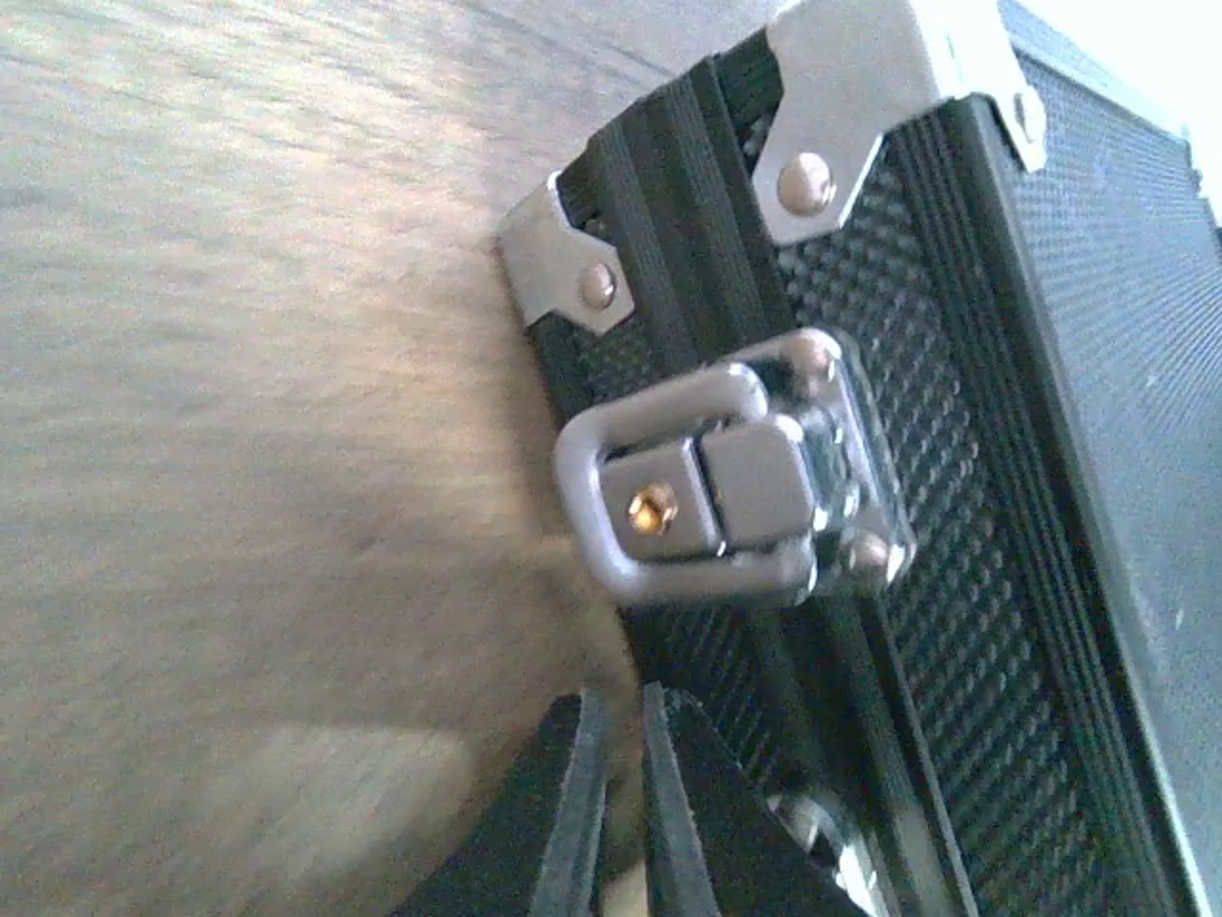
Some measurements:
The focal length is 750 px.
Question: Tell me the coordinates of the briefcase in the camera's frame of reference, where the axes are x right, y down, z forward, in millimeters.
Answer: 26, -18, 79

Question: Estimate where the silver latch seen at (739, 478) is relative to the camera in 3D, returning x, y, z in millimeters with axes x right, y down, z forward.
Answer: 13, 1, 78

